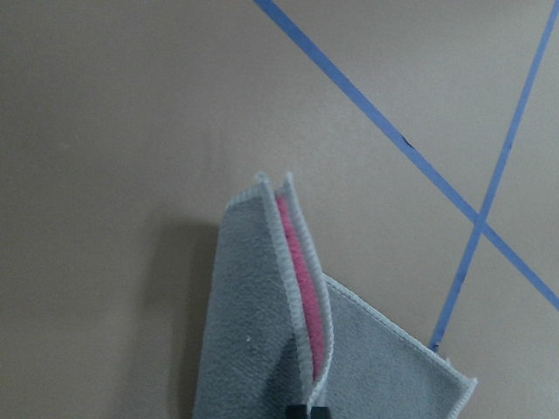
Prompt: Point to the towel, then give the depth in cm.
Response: (253, 349), 17.9 cm

